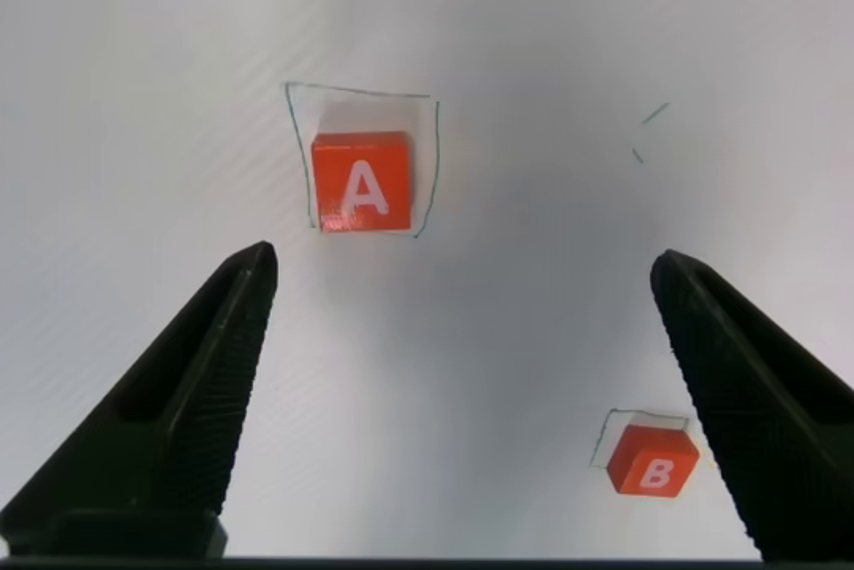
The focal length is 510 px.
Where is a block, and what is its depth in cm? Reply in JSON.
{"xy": [358, 159], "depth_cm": 15.9}
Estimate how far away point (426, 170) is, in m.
0.18
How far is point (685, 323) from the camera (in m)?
0.11
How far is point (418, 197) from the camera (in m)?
0.18
